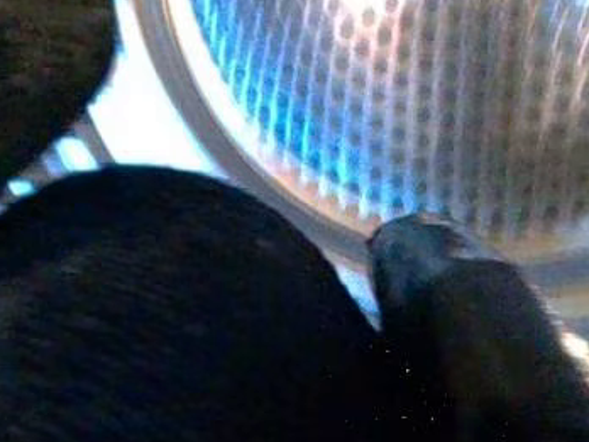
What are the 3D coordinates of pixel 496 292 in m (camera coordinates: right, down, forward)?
(0.021, 0.007, 0.074)

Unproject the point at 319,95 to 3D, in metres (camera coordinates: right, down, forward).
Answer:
(0.014, -0.074, 0.416)

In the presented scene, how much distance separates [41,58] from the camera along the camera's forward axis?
64 mm

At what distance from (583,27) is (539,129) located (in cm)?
5.3

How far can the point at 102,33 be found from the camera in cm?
7.2

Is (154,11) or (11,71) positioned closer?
(11,71)

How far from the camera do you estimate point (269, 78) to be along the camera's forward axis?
0.42 metres

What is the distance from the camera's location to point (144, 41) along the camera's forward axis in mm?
411

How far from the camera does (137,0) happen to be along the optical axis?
15.84 inches

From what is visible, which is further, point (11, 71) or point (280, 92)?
point (280, 92)

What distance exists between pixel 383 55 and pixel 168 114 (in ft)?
0.44

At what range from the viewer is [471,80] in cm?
38.8

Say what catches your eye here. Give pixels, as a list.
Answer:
- dark garment (107,342)

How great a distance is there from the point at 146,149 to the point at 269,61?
0.09m

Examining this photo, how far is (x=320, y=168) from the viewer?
42.5 cm

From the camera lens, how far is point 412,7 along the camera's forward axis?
386 mm

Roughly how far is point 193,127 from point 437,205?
155 mm

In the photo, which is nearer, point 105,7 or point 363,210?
point 105,7
